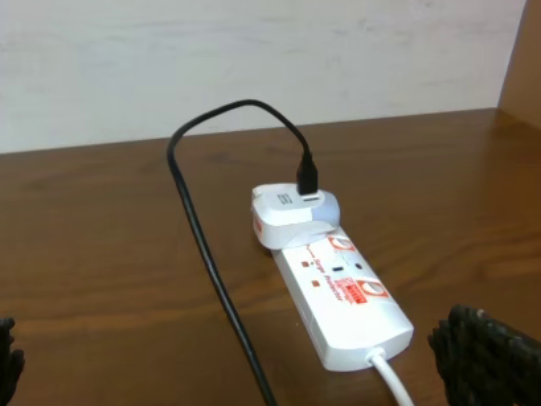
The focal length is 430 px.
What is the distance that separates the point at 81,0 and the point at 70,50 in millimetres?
62

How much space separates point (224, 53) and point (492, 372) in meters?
0.546

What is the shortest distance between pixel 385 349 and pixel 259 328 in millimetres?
84

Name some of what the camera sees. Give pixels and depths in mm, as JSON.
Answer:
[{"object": "pale wall", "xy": [167, 39], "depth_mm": 533}, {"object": "socket", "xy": [345, 295], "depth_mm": 311}, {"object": "white plug", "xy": [287, 210], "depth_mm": 350}]

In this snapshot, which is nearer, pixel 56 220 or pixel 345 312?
pixel 345 312

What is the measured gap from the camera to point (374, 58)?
2.054 feet

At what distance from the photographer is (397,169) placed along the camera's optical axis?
52.8 centimetres

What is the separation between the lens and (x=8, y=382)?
0.295 feet

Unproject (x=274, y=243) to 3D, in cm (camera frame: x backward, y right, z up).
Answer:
(-35.4, 0.2, -3.3)

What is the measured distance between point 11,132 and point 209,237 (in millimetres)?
346

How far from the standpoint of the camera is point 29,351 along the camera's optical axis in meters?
0.281

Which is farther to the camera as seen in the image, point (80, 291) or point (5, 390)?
point (80, 291)

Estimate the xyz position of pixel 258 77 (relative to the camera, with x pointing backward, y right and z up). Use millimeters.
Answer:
(-593, -18, 174)

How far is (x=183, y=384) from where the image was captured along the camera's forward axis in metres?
0.267

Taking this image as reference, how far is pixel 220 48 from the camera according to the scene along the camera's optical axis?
0.558m

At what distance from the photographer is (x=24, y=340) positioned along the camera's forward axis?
0.288m

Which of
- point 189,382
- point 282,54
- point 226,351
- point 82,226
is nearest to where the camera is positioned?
point 189,382

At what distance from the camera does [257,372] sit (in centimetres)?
27.5
